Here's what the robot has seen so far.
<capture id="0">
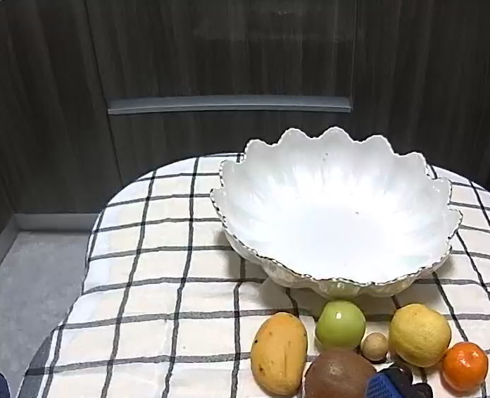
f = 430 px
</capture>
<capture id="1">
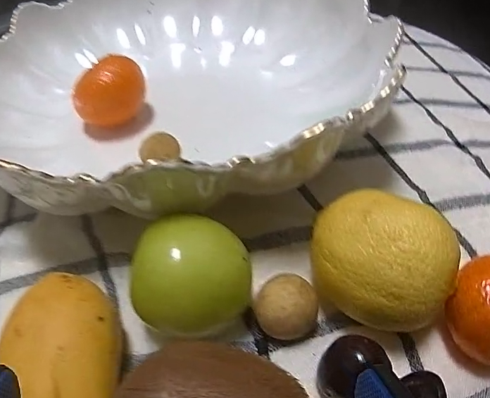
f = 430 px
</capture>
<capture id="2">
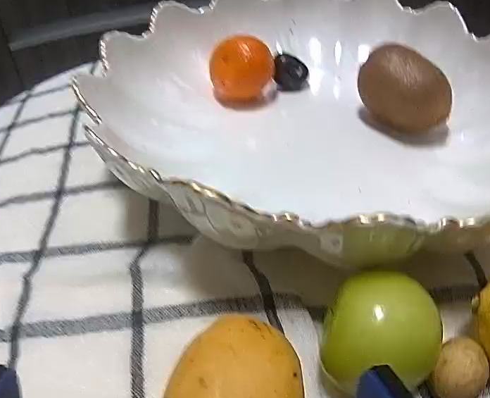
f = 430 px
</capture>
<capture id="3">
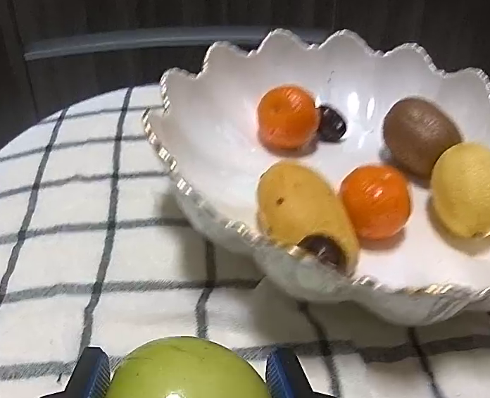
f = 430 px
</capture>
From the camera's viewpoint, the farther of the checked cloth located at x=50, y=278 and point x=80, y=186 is point x=80, y=186.
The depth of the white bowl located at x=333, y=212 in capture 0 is 21.7 inches.
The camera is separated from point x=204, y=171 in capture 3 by 10.8 inches.
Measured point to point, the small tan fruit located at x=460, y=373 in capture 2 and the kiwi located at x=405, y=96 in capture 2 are 6.6 inches apart.
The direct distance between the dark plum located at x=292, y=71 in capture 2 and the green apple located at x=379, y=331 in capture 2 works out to 8.7 inches.
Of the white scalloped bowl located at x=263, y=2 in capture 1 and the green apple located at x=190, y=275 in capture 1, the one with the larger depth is the white scalloped bowl.
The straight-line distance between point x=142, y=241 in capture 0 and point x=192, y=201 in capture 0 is 3.9 inches.
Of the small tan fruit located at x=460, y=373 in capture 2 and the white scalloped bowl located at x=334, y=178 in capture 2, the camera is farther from the white scalloped bowl.
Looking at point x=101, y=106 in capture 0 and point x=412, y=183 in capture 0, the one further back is point x=101, y=106 in capture 0.
